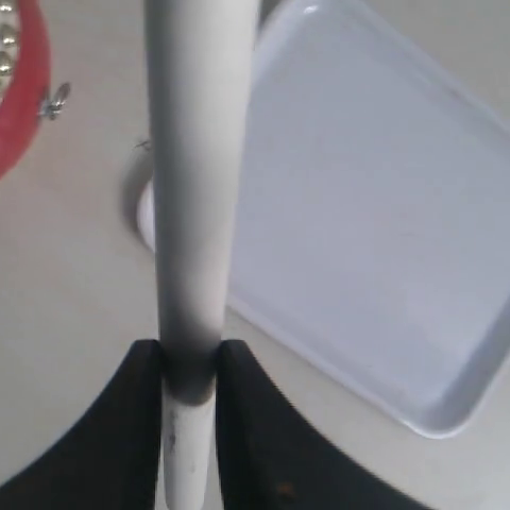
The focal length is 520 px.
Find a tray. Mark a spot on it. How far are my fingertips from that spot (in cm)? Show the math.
Where the fingertips would meet: pixel (191, 381), depth ≈ 12.0 cm
Tray: pixel (379, 262), depth ≈ 33.5 cm
Forward = object depth − fingertip depth = 33.5 − 12.0 = 21.5 cm
Right of the fingertips ≈ 12.3 cm
Down from the fingertips ≈ -1.5 cm
Distance = √(forward² + right² + down²) = √(21.5² + 12.3² + (-1.5)²) = 24.8 cm
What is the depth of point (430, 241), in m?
0.339
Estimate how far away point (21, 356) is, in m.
0.310
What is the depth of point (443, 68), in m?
0.337
